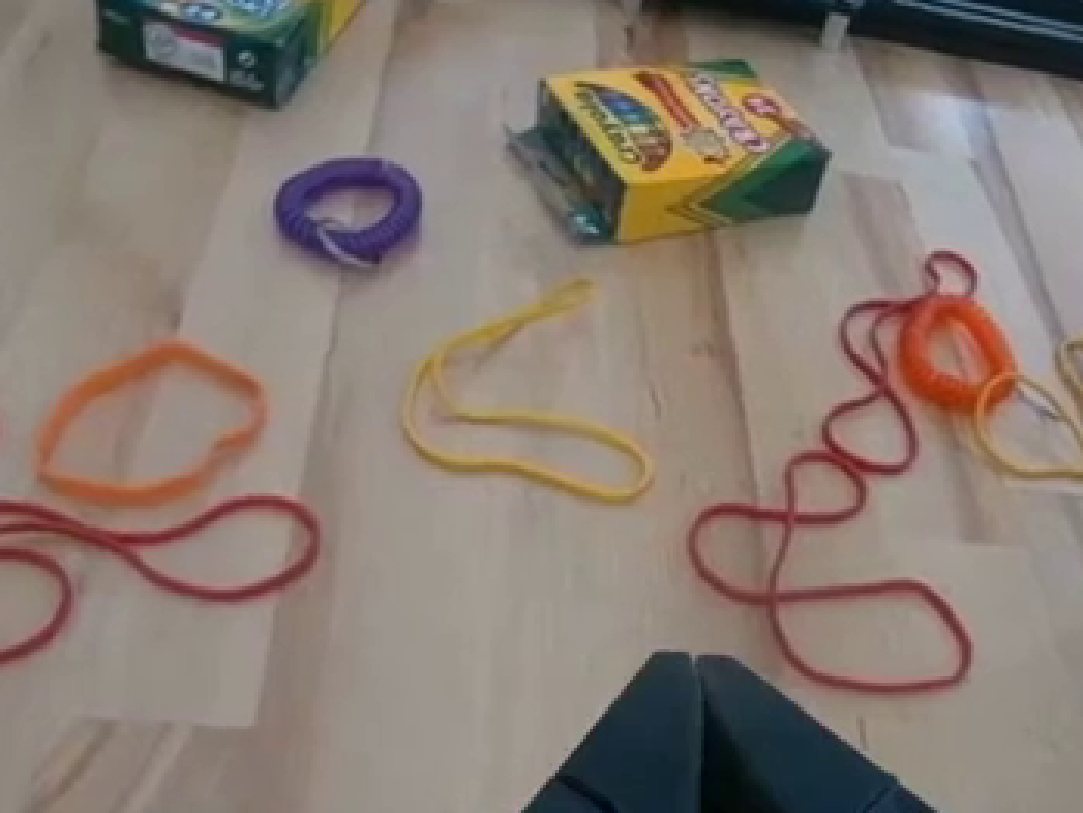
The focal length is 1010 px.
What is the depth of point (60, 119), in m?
0.362
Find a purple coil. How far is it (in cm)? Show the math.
Location: (349, 246)
Edge pixels: (274, 212), (420, 212)
Size in the image = 420 - 274 = 146 px
Real size ≈ 5.0 cm
Distance from the camera = focal length · real size / size in the image = 1010 · 5.0 / 146 = 34.6 cm
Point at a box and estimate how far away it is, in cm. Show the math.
Location: (224, 20)
Edge pixels: (100, 31), (339, 31)
Size in the image = 339 - 100 = 239 px
Real size ≈ 9.2 cm
Distance from the camera = focal length · real size / size in the image = 1010 · 9.2 / 239 = 38.9 cm
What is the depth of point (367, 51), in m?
0.429
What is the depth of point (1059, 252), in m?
0.445
